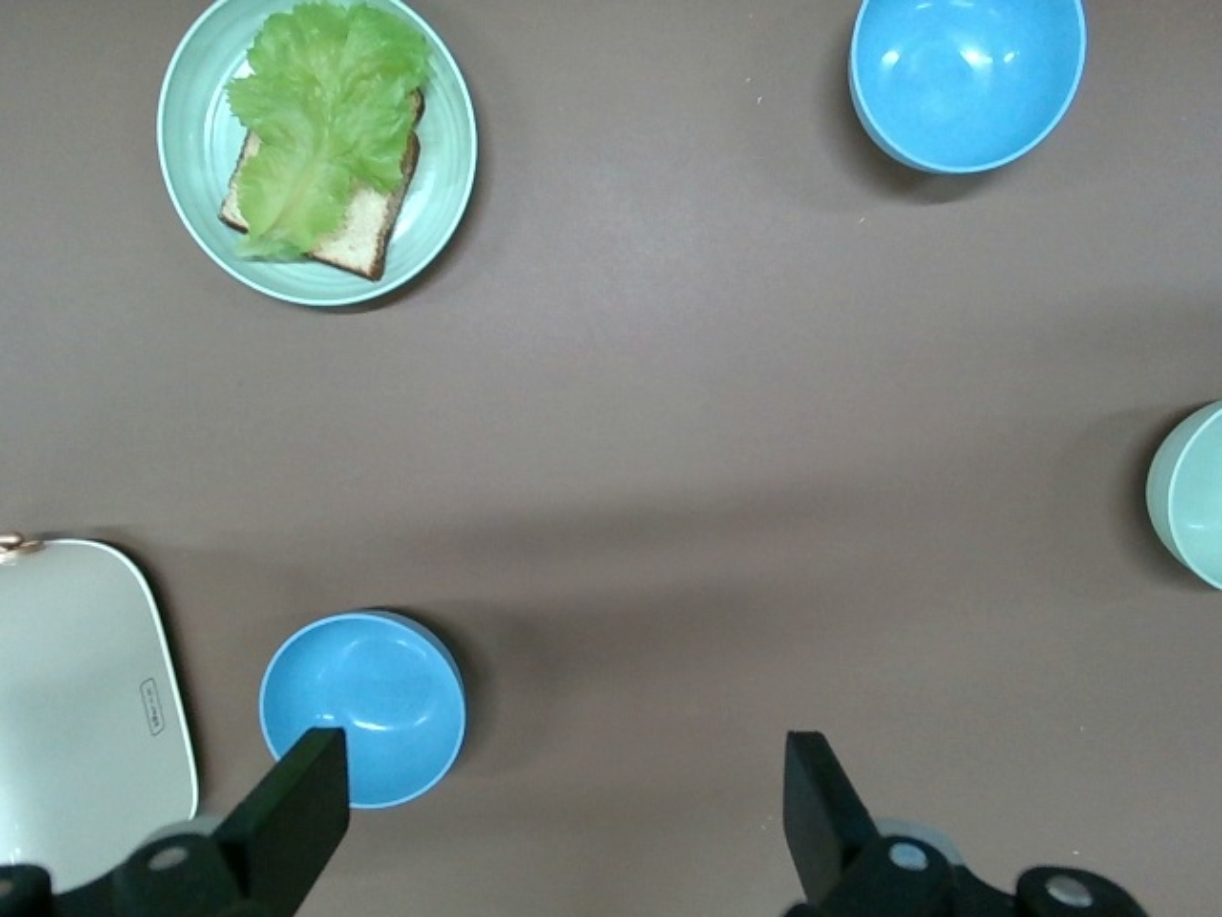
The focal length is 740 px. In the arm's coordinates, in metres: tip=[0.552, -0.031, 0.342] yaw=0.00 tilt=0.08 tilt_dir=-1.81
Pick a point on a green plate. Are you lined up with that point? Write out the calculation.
Green plate: pixel (443, 190)
Spot straight below the gripper: (612, 471)
Error right in the picture ≈ -0.105 m
Error up in the picture ≈ 0.188 m
Picture right, in the arm's axes = (cos(yaw), sin(yaw)) = (cos(0.00), sin(0.00)) = (1.000, 0.000)
Picture up, in the arm's axes = (-sin(yaw), cos(yaw)) = (0.000, 1.000)
Move = error right × picture right + error up × picture up = -0.105 × (1.000, 0.000) + 0.188 × (0.000, 1.000) = (-0.105, 0.188) m
Target = tip + move = (0.552, -0.031) + (-0.105, 0.188) = (0.447, 0.157) m
Length of the move = √((-0.105)² + 0.188²) = 0.215 m
Lined up (within 0.02 m)? 0.215 ≥ 0.02, so no
